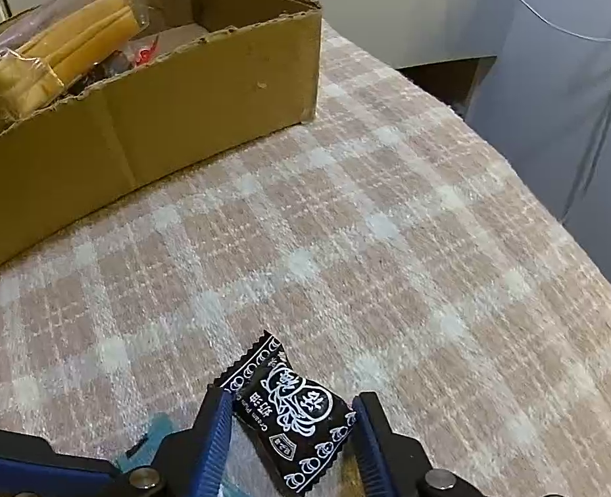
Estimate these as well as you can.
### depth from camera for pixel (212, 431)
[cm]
Around 9.1 centimeters.

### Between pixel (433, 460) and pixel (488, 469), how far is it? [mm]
Around 21 millimeters.

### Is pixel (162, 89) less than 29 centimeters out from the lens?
Yes.

